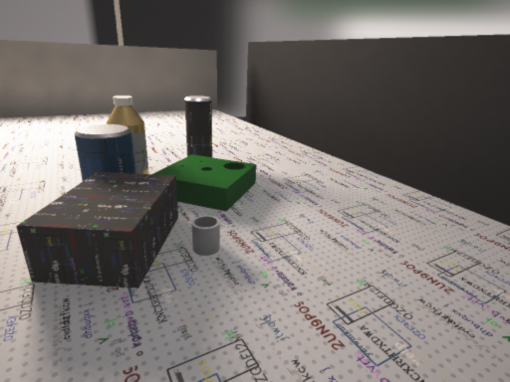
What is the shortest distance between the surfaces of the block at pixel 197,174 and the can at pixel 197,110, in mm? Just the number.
42
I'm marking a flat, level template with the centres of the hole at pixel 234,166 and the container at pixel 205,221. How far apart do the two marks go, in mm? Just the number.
204
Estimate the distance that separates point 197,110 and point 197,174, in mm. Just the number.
171
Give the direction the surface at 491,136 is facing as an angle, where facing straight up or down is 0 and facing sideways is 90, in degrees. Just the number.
90
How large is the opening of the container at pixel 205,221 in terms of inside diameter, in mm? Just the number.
27
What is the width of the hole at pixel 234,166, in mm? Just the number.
39
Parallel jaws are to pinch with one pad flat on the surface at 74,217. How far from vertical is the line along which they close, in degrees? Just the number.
0
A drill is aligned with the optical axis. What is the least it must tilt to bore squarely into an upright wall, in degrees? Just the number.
23
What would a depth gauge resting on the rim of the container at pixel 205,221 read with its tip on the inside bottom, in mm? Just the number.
31
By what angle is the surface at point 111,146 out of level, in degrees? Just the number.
90
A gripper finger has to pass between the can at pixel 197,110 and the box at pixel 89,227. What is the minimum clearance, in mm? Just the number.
231
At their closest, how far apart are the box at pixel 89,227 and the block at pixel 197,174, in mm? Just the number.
46
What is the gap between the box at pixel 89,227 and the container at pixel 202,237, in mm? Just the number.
36
